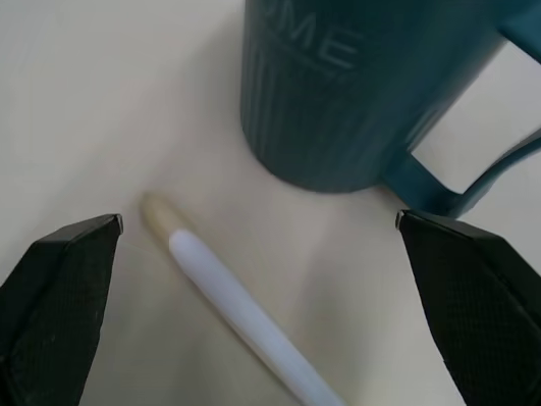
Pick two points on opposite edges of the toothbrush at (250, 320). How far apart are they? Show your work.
True span ≈ 1.2 cm
Edge pixels: (235, 333), (263, 310)
Span in the image = √((263 − 235)² + (333 − 310)²) = 36 px
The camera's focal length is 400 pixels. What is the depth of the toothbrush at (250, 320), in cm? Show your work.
Depth = focal length × true span ÷ span in the image = 400 × 1.2 ÷ 36 = 13.3 cm
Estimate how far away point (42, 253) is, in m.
0.070
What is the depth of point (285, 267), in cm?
14.1
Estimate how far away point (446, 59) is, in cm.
9.3
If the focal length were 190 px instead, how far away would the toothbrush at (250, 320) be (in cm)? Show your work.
Depth = focal length × true span ÷ span in the image = 190 × 1.2 ÷ 36 = 6.3 cm
